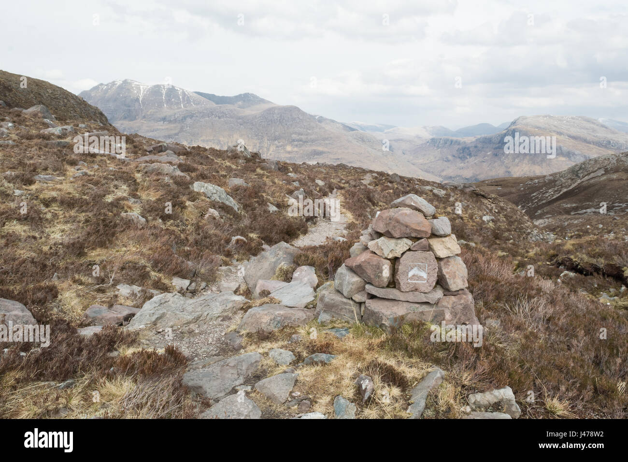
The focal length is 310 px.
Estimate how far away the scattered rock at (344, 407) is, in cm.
403.1
